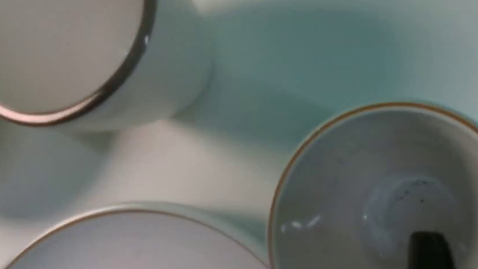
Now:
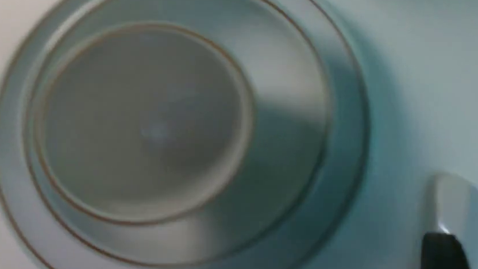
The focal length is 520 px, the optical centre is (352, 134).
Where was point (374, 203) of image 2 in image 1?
out of view
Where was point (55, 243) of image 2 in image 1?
out of view
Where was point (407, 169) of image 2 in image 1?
out of view
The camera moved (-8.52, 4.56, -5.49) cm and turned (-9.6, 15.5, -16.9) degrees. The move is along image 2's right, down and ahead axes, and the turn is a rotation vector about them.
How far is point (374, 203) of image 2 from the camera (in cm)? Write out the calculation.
Same point in image 1: out of view, so can't triangulate
Depth ~ 27.0 cm
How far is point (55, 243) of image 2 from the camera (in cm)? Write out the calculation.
Same point in image 1: out of view, so can't triangulate
Depth ~ 25.3 cm
